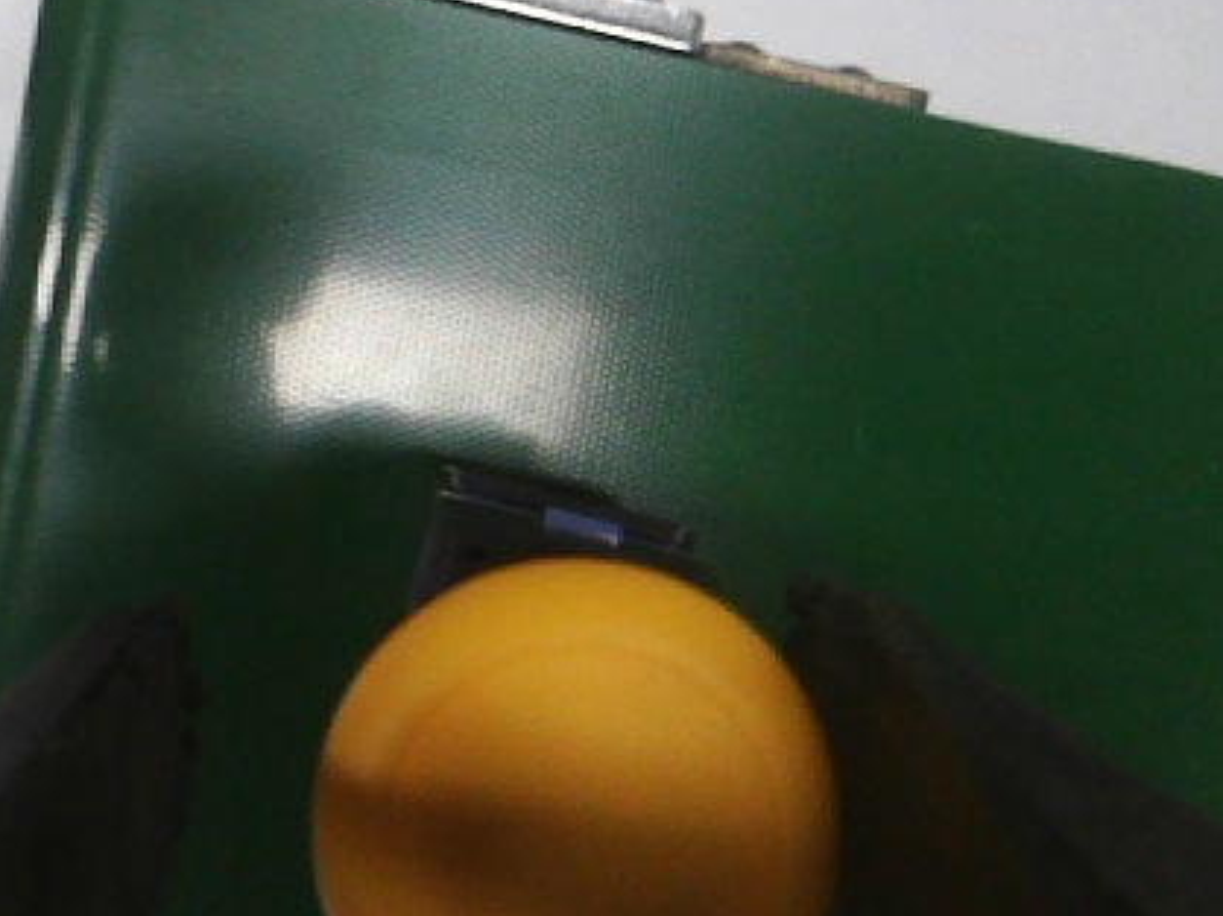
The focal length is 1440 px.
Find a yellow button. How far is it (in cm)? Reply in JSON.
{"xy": [577, 785], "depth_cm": 10.4}
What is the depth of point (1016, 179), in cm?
19.5
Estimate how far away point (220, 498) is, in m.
0.18
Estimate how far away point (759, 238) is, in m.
0.19
